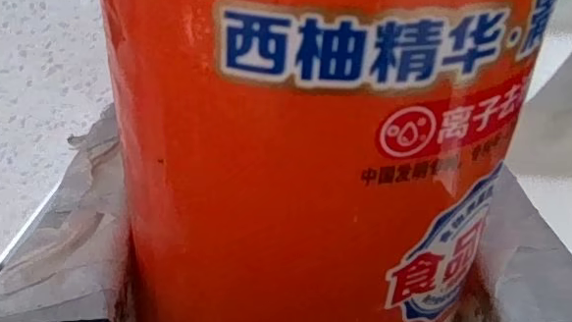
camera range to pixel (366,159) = 0.066 meters.
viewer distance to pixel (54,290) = 0.086 meters.
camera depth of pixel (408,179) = 0.069 meters.
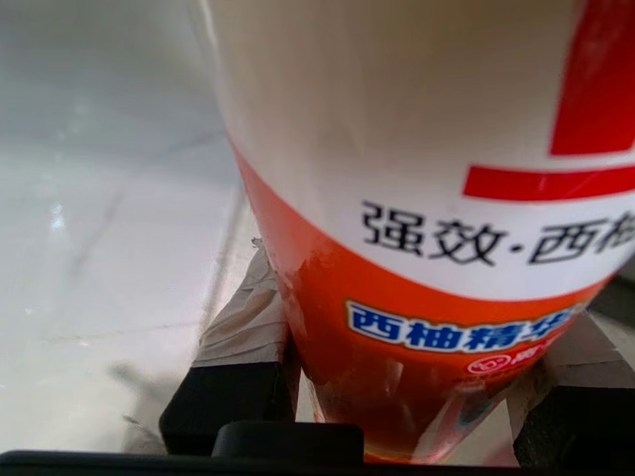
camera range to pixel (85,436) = 0.481 meters.
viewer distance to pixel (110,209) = 0.400 meters.
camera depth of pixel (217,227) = 0.476 meters.
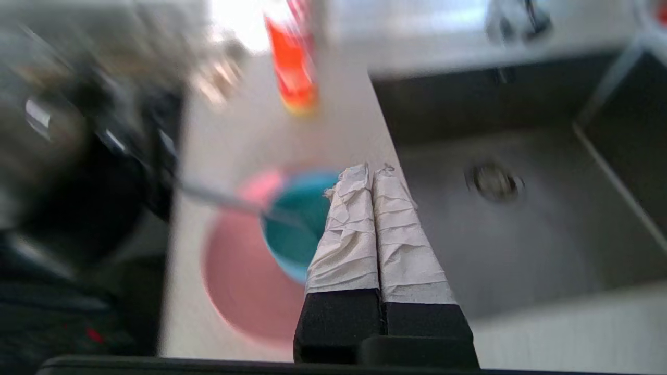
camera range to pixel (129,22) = 0.556 meters.
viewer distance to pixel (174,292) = 0.355 meters.
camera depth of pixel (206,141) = 0.469 meters.
